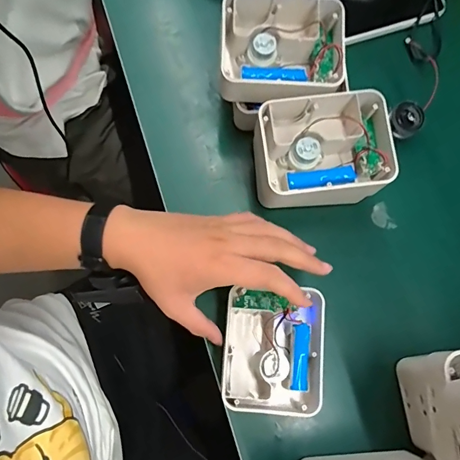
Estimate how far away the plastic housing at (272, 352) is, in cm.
41.4
